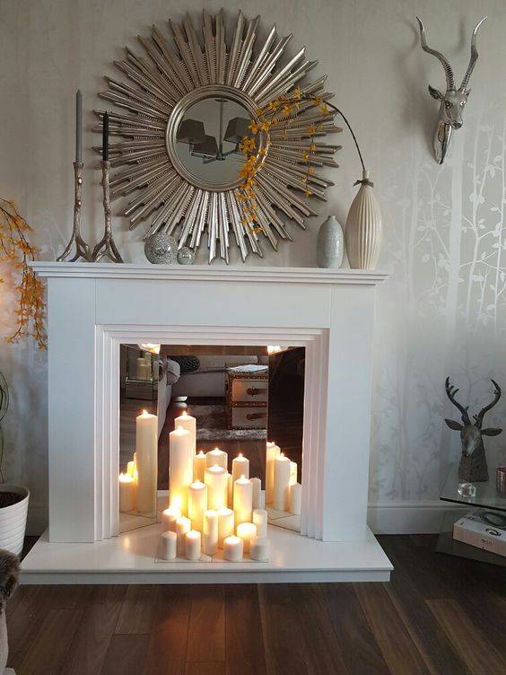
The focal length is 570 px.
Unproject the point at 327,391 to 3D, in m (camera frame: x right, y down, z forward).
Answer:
(0.31, 0.23, 2.36)

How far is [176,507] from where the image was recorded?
2420 millimetres

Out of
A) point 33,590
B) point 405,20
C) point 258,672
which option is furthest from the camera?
point 405,20

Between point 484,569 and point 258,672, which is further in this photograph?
point 484,569

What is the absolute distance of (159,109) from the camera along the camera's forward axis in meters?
2.46

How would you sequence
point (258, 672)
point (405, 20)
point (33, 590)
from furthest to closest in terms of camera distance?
point (405, 20) > point (33, 590) > point (258, 672)

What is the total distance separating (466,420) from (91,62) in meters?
2.27

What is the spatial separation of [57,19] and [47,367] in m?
1.51

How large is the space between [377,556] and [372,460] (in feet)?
1.69

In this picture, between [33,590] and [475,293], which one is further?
[475,293]

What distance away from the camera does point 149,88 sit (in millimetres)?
2447

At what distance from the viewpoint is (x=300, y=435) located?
8.18ft

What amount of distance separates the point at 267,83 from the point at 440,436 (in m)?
1.81

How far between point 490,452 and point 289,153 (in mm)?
1709

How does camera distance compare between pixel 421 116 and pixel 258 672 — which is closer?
pixel 258 672

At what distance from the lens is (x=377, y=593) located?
2172 millimetres

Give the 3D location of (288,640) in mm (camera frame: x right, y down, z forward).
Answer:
(117, 996, 1867)

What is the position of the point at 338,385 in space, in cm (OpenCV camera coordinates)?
(36, 20, 236)

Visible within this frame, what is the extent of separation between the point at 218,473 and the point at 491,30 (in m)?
2.31

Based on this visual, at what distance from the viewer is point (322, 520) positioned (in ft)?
7.88

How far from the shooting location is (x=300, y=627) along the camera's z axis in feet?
6.36

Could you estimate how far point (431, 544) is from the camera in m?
2.63

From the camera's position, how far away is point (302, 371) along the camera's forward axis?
8.04 ft
